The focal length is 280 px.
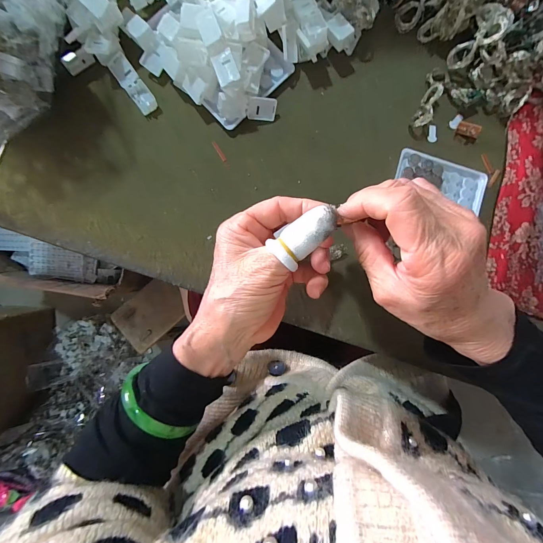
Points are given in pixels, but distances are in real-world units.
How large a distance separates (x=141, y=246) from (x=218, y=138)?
0.131 meters

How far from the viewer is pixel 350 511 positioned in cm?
14.3

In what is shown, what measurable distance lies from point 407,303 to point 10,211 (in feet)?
1.157

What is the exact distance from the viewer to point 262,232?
0.207m

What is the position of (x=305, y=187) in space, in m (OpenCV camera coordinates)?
(0.034, -0.085, 0.287)

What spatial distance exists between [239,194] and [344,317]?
0.535 feet

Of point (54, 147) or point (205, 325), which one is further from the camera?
point (54, 147)

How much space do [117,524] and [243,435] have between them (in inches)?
4.61

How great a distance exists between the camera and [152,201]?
27.6 centimetres

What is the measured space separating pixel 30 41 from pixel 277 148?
0.676 ft

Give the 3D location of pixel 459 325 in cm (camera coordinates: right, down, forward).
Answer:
(11.6, 3.4, 17.5)

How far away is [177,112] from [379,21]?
229 mm

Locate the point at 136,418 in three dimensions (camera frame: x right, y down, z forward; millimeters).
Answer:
(-104, 114, 219)

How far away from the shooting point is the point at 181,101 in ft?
0.920

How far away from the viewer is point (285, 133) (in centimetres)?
28.8

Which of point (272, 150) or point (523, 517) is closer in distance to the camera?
point (523, 517)

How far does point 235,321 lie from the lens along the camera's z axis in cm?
18.8

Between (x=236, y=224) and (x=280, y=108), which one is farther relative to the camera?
(x=280, y=108)

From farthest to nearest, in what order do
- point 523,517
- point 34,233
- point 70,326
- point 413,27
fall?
point 70,326, point 413,27, point 34,233, point 523,517

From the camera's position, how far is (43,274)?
0.724 meters

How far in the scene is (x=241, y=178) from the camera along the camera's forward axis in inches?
11.18

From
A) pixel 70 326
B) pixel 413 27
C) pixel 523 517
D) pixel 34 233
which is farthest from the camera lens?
pixel 70 326

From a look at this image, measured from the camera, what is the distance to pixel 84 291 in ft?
2.169
